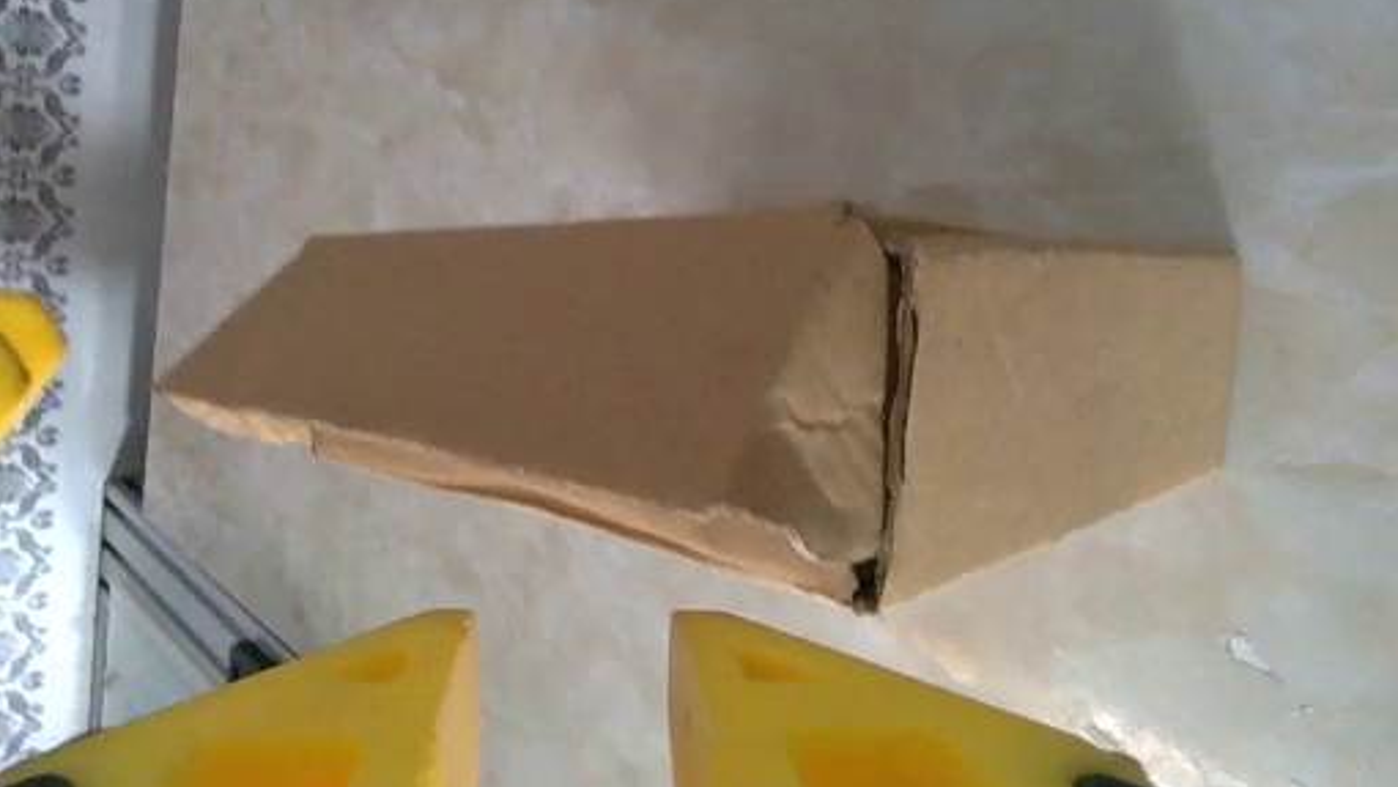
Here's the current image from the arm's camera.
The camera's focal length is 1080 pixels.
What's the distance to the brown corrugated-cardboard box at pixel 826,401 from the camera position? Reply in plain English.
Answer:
That's 5.3 inches.
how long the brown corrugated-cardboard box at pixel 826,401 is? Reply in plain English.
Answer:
It measures roughly 8.7 inches.
